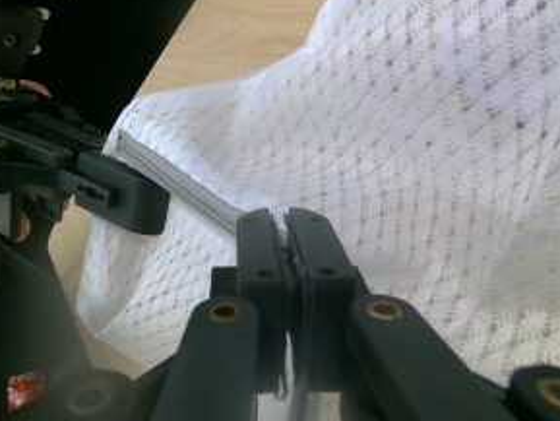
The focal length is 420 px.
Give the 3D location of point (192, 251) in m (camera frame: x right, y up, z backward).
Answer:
(-0.035, -0.016, -0.166)

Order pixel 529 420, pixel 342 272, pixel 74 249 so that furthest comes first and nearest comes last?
pixel 74 249, pixel 342 272, pixel 529 420

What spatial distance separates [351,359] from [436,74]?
128 mm

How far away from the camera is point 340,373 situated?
0.079 m

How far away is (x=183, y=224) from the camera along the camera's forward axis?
16.9 centimetres

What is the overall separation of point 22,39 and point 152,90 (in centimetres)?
20.4

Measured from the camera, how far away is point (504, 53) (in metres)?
0.149

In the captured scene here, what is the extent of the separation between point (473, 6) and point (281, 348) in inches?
5.63

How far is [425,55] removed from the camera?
16.8cm

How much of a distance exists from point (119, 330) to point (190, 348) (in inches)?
5.16

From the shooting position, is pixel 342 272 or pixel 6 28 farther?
pixel 6 28

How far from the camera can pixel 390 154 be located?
17.4cm

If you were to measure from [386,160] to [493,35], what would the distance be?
0.055 m

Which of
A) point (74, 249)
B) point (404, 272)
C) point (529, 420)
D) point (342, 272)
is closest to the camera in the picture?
point (529, 420)

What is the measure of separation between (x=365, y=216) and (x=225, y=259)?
58 millimetres

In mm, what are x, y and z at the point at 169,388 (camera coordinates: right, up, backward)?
(-14, -23, -52)

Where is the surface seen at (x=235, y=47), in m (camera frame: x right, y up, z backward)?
(-0.034, 0.123, -0.318)

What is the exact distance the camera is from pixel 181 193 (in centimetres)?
16.2

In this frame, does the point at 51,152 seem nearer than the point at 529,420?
No

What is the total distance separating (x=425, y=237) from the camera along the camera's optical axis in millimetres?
158

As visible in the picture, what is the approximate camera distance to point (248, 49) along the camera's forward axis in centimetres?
30.3

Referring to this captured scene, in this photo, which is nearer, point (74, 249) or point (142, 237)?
point (142, 237)

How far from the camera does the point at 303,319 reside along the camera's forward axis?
3.16 inches
